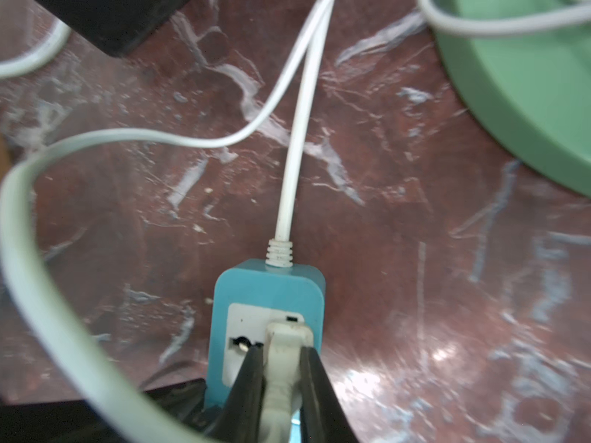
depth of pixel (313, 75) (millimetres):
132
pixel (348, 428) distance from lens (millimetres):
62
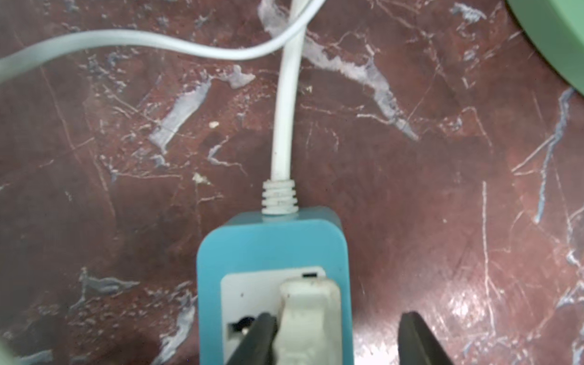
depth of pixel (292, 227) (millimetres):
107
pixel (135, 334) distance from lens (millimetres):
146
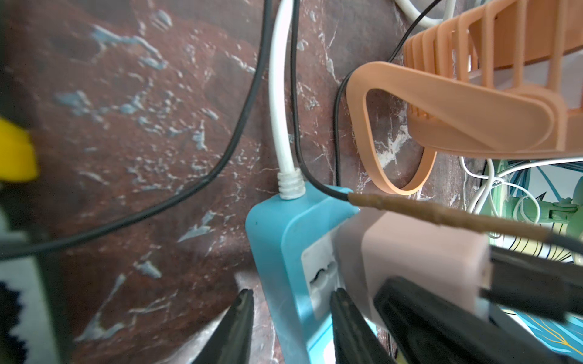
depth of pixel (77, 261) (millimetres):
65
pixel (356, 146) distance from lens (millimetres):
151
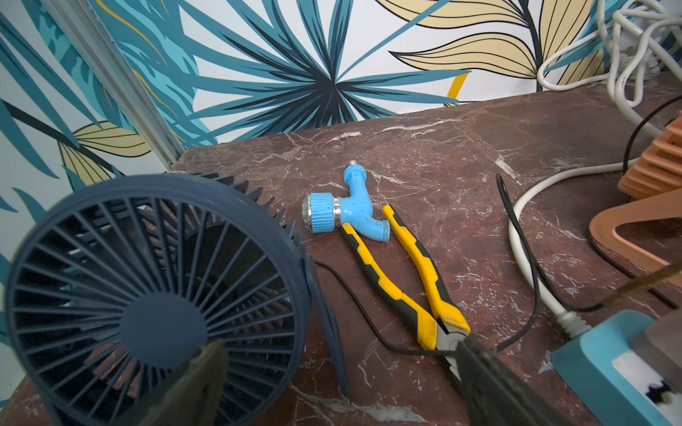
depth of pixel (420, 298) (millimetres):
192
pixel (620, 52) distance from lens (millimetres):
348
